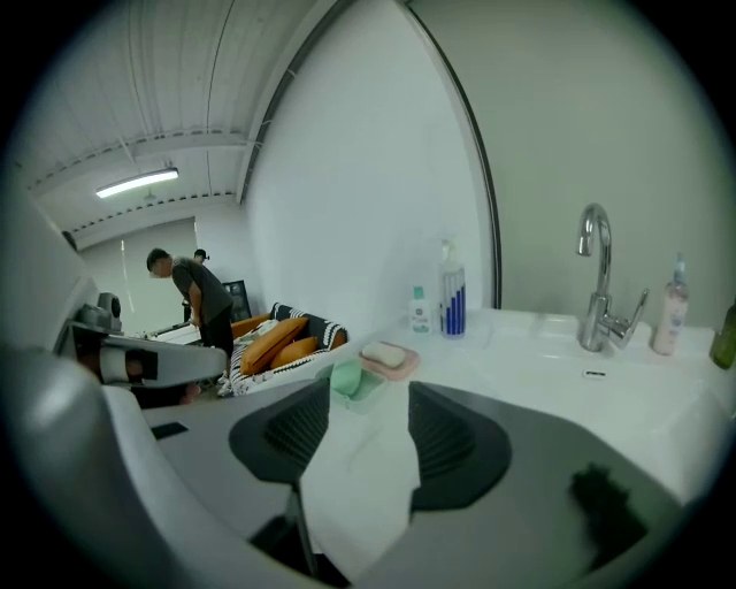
Which one is deeper in the image, the green soap seen at 347,377 or the beige bar seen at 385,354?
Options: the beige bar | the green soap
Answer: the beige bar
What's the as-the-crow-flies distance from the green soap seen at 347,377 to the beige bar seen at 385,354?
Options: 18.2 cm | 37.3 cm | 8.9 cm | 76.4 cm
Answer: 8.9 cm
Which of these two is further from the camera: pixel 353,425, pixel 472,422?
Options: pixel 472,422 | pixel 353,425
Answer: pixel 353,425
What is the direct line distance between pixel 353,425 and pixel 452,379?
Options: 134.2 cm | 17.3 cm | 67.7 cm | 34.2 cm
Answer: 17.3 cm
Is pixel 473,320 or pixel 408,258 the nearer one?
Options: pixel 473,320 | pixel 408,258
Answer: pixel 473,320
